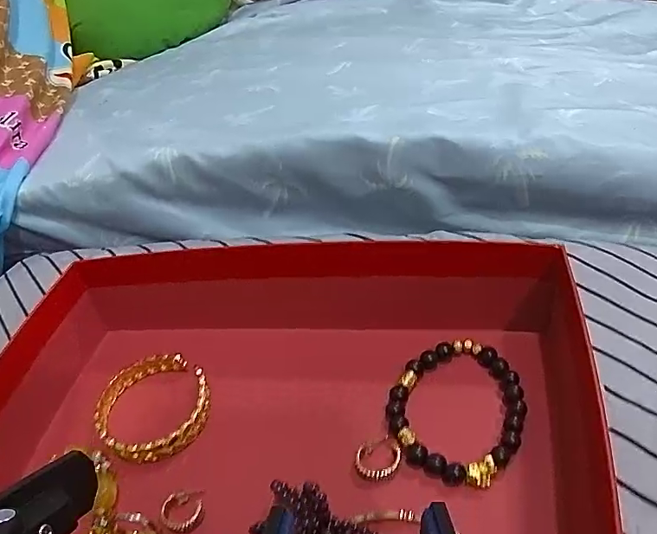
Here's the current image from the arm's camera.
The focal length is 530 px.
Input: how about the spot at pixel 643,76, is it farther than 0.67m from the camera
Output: no
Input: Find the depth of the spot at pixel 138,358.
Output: Estimated at 0.260m.
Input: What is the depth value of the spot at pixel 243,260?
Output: Depth: 0.245m.
